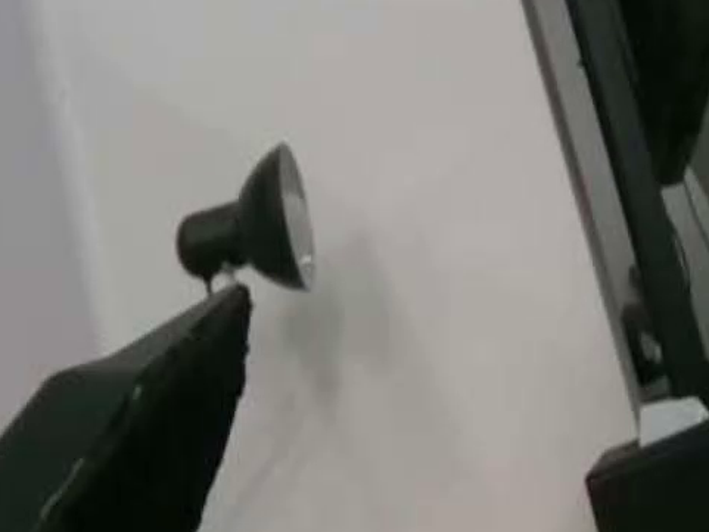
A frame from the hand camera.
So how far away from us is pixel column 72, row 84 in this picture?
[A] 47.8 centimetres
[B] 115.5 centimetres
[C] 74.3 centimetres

B

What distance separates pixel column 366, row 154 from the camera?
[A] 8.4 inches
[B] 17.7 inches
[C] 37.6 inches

C

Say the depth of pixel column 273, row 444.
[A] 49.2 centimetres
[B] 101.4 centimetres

B

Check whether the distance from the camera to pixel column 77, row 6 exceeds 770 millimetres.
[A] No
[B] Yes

B

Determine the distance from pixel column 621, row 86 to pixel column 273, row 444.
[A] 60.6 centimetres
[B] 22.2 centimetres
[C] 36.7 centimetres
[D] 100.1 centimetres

A

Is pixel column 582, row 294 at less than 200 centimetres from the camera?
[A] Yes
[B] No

A

